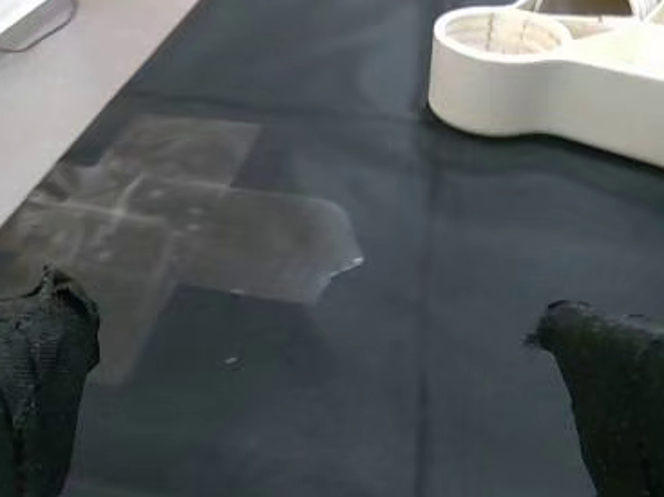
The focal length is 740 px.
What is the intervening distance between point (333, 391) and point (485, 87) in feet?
0.494

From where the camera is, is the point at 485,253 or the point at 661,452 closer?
the point at 661,452

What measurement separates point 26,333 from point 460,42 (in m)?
0.276

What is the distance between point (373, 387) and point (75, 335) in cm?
12.8

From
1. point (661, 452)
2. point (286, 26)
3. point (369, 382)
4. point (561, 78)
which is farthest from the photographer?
point (286, 26)

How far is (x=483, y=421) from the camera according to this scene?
0.198m

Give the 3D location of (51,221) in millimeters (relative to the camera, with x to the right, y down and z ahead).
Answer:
(-101, -10, 256)

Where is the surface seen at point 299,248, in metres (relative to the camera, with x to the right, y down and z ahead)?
(-0.012, 0.000, 0.250)

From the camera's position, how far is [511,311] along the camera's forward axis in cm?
23.2

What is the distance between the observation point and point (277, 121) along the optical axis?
12.51 inches

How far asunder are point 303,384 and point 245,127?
0.146 meters

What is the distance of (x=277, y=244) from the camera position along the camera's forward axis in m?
0.251

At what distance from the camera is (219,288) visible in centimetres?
23.1

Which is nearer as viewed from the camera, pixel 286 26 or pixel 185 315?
pixel 185 315

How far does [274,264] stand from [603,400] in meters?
0.160

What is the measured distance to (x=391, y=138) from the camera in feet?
1.015

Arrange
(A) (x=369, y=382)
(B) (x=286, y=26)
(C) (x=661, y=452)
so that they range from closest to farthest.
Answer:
(C) (x=661, y=452) < (A) (x=369, y=382) < (B) (x=286, y=26)

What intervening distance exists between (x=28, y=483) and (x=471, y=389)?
150 mm

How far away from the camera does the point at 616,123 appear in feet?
0.948

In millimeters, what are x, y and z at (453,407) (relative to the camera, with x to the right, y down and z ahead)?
(32, 43, 201)

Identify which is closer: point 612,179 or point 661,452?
point 661,452

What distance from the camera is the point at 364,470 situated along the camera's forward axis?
0.184 meters

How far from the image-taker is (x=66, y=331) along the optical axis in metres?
0.085
